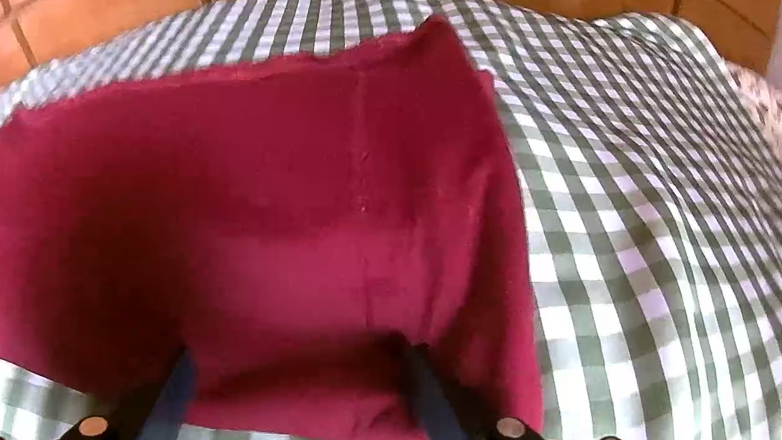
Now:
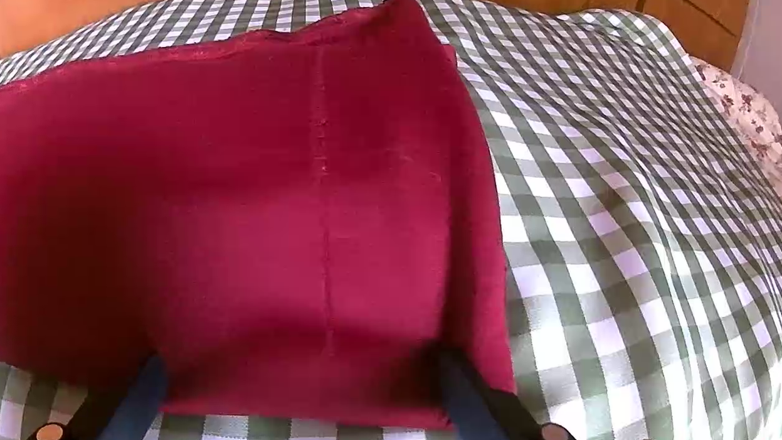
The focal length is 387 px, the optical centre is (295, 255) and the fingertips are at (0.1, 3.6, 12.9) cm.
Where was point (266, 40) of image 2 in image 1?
[305, 62]
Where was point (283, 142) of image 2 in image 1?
[322, 170]
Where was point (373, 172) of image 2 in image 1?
[409, 206]
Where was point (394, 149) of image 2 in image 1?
[431, 183]
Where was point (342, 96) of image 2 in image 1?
[380, 126]
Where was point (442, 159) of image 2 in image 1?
[477, 194]
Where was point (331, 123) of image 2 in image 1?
[371, 156]
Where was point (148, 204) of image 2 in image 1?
[192, 230]
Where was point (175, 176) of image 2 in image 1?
[218, 202]
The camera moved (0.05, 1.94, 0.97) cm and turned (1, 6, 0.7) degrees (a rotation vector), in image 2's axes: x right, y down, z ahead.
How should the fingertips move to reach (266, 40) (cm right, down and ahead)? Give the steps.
Match in image 1: (305, 62)
Lens distortion: too large to triangulate
Estimated depth ≈ 21.4 cm
Right of the camera ≈ -1.8 cm
Down from the camera ≈ -13.4 cm
Offset = (right, down, depth) - fingertips = (-1.8, -13.4, 21.4) - (0.1, 3.6, 12.9) = (-1.9, -17.0, 8.5) cm
If I closed now, would that point be between the fingertips? no
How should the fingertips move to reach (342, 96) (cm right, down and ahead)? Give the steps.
Match in image 1: (380, 126)
Lens distortion: too large to triangulate
Estimated depth ≈ 16.0 cm
Right of the camera ≈ 2.1 cm
Down from the camera ≈ -7.0 cm
Offset = (right, down, depth) - fingertips = (2.1, -7.0, 16.0) - (0.1, 3.6, 12.9) = (2.0, -10.6, 3.1) cm
If I closed now, would that point be between the fingertips? no
